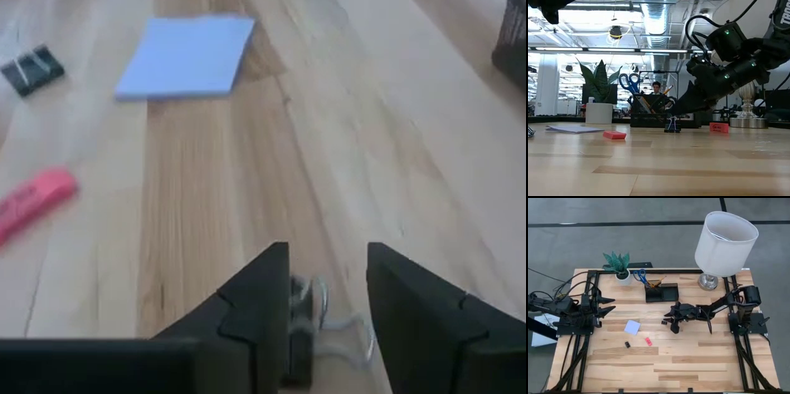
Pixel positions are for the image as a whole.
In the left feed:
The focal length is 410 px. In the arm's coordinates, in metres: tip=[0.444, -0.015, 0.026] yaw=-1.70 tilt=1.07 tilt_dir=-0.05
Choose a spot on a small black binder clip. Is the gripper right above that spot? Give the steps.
Small black binder clip: pixel (307, 322)
Where the gripper would land: (337, 316)
Gap right in the image ≈ -0.010 m
Gap up in the image ≈ -0.003 m
Image right, in the arm's axes = (cos(yaw), sin(yaw)) = (cos(-1.70), sin(-1.70)) = (-0.129, -0.992)
Image up, in the arm's axes = (-sin(yaw), cos(yaw)) = (0.992, -0.129)
Move = gap right * image right + gap up * image up = -0.010 * (-0.129, -0.992) + (-0.003) * (0.992, -0.129) = (-0.002, 0.010) m
New position = tip + move = (0.444, -0.015) + (-0.002, 0.010) = (0.442, -0.005) m
Distance to move = sqrt((-0.002)^2 + 0.010^2) = 0.010 m
Lined up (within 0.02 m)? 0.010 < 0.02, so yes
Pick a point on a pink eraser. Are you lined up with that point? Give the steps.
Pink eraser: pixel (19, 204)
Where the gripper would land: (337, 316)
Gap right in the image ≈ -0.144 m
Gap up in the image ≈ 0.060 m
Image right, in the arm's axes = (cos(yaw), sin(yaw)) = (cos(-1.70), sin(-1.70)) = (-0.129, -0.992)
Image up, in the arm's axes = (-sin(yaw), cos(yaw)) = (0.992, -0.129)
Move = gap right * image right + gap up * image up = -0.144 * (-0.129, -0.992) + 0.060 * (0.992, -0.129) = (0.078, 0.135) m
New position = tip + move = (0.444, -0.015) + (0.078, 0.135) = (0.522, 0.120) m
Distance to move = sqrt(0.078^2 + 0.135^2) = 0.156 m
Lined up (within 0.02 m)? 0.156 >= 0.02, so no
